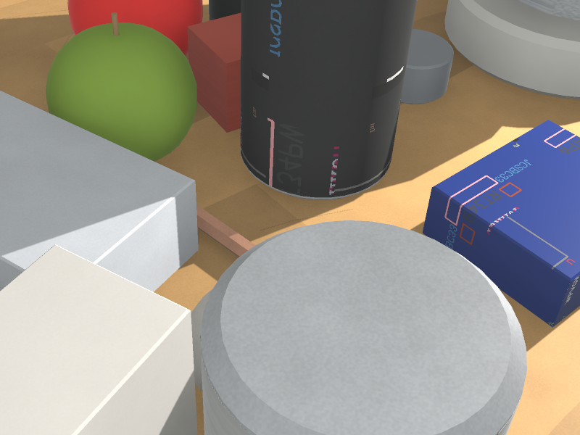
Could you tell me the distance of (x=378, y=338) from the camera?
159mm

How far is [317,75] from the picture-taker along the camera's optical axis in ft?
1.079

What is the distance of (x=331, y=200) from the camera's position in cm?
37.8

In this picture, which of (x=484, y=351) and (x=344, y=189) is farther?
(x=344, y=189)

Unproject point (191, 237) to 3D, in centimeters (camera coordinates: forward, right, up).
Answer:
(33.8, -4.1, -0.8)

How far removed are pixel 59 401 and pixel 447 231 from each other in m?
0.192

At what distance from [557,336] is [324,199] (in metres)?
0.119

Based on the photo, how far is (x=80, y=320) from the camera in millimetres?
233

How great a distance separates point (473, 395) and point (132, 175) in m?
0.204

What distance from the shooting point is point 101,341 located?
0.228 m

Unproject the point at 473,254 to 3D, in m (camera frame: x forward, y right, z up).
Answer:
(0.343, 0.077, -0.015)

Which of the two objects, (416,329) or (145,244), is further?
(145,244)

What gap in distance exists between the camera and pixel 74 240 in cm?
29.3

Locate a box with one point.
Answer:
(518, 219)

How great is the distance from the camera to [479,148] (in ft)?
1.356

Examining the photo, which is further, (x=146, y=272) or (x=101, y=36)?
(x=101, y=36)

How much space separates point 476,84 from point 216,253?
0.649ft

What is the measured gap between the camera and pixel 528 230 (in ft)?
1.071
